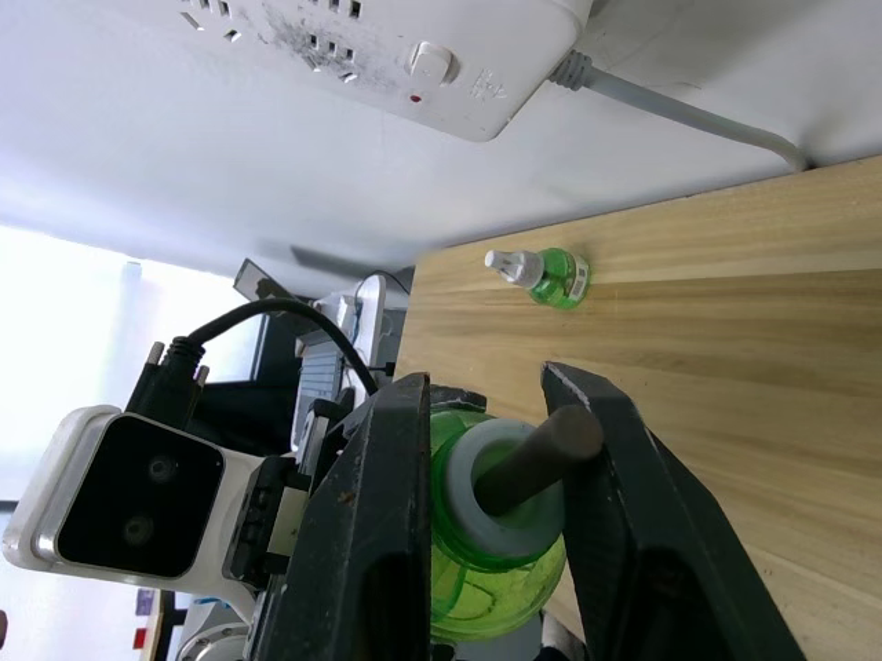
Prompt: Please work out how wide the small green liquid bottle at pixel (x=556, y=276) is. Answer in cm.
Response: It measures about 3.6 cm.

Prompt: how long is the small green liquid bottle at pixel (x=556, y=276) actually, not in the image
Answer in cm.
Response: close to 8.0 cm

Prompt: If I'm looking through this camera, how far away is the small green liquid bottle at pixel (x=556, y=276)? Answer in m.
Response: Close to 0.402 m.

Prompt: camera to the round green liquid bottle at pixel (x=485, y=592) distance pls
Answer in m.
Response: Close to 0.093 m.

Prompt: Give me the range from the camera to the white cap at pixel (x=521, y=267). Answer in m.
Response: Close to 0.392 m.

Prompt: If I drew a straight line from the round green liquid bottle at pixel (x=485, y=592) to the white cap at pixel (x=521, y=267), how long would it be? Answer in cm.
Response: It's about 31.7 cm.

